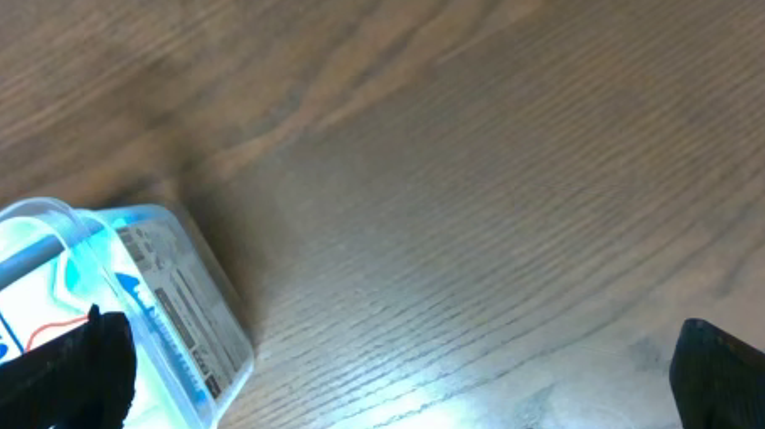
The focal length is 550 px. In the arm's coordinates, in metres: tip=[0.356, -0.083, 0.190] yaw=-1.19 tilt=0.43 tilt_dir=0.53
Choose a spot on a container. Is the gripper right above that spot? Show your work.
Container: pixel (5, 288)
Where the gripper would land: (428, 226)
Error right in the image ≈ -0.218 m
Error up in the image ≈ -0.032 m
Image right, in the arm's axes = (cos(yaw), sin(yaw)) = (cos(-1.19), sin(-1.19)) = (0.372, -0.928)
Image up, in the arm's axes = (-sin(yaw), cos(yaw)) = (0.928, 0.372)
Move = error right × image right + error up × image up = -0.218 × (0.372, -0.928) + (-0.032) × (0.928, 0.372) = (-0.111, 0.190) m
New position = tip + move = (0.356, -0.083) + (-0.111, 0.190) = (0.245, 0.107) m
Length of the move = √((-0.111)² + 0.190²) = 0.220 m
Lined up (within 0.02 m)? 0.220 ≥ 0.02, so no
